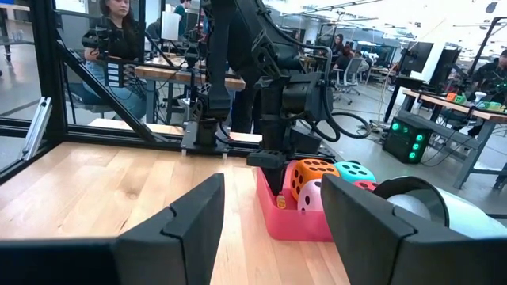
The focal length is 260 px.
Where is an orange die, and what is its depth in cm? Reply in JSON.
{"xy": [310, 169], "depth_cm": 52.4}
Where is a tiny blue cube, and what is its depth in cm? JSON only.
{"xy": [354, 172], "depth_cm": 53.1}
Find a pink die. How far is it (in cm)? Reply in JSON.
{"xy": [309, 202], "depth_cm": 44.9}
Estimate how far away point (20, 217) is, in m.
0.387
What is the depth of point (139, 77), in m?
1.812
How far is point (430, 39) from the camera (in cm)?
405.0
